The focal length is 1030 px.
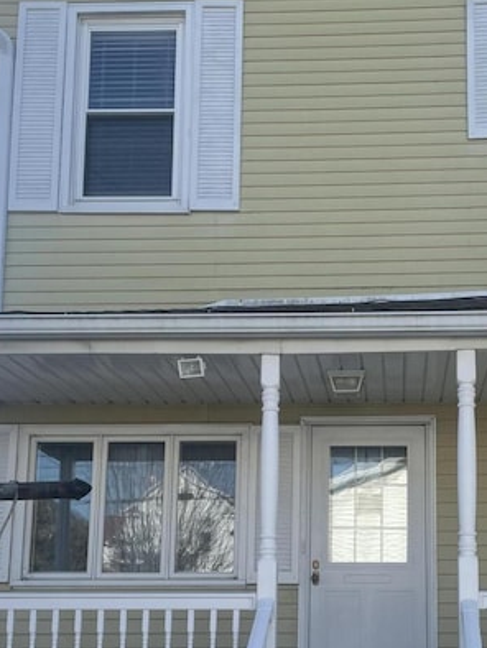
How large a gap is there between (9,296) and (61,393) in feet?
3.00

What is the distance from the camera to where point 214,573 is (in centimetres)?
681

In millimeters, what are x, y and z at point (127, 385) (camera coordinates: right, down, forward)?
(-730, 397, 6673)

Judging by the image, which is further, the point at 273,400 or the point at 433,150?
the point at 433,150

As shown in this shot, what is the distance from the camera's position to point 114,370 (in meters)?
6.32

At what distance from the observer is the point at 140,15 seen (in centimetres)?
795

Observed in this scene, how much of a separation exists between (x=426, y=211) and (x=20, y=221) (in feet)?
9.32

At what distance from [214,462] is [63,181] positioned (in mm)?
2261

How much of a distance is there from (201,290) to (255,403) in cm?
87

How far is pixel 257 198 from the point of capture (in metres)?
7.38

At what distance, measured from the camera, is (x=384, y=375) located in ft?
20.5

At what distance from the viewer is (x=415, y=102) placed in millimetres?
7384

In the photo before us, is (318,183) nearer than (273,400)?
No

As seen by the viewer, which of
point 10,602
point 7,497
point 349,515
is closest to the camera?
point 7,497

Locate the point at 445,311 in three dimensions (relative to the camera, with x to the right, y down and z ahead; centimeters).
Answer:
(106, -7, 542)

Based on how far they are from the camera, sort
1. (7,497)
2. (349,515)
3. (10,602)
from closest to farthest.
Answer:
(7,497), (10,602), (349,515)

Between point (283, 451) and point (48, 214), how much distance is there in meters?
2.38

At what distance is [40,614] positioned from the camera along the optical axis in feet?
22.1

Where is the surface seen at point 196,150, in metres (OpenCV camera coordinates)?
(-0.31, -1.19, 7.53)

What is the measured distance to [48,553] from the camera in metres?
7.03

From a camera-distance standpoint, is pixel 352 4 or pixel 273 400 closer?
pixel 273 400

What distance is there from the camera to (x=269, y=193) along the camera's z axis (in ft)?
24.2

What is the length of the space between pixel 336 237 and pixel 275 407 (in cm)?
201
